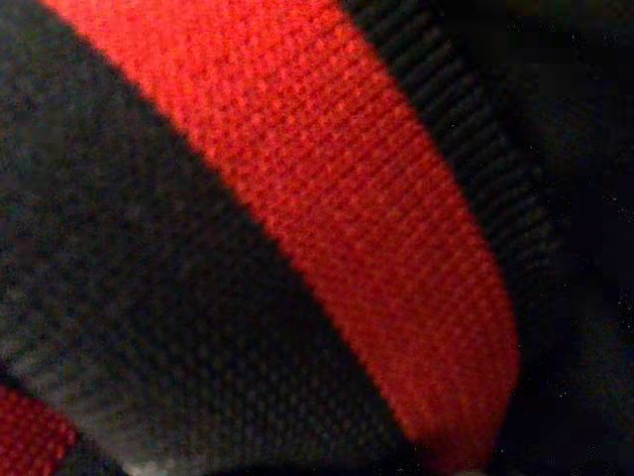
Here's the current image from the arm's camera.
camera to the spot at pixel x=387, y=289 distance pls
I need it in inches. Approximately 2.4in.
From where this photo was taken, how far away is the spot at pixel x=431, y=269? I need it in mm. Approximately 63mm.
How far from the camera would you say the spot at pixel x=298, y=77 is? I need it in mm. Approximately 57mm.
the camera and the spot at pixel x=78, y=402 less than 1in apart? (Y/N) N.
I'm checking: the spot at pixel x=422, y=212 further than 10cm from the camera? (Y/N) N.
